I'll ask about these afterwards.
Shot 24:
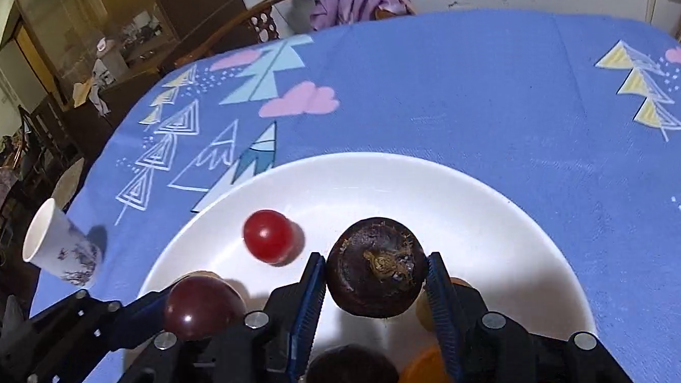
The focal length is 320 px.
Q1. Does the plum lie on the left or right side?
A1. left

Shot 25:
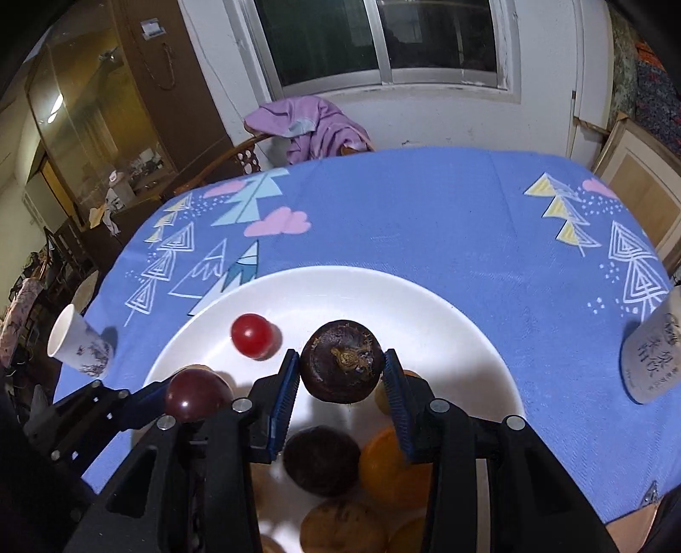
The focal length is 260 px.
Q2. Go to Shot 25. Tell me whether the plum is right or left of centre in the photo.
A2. left

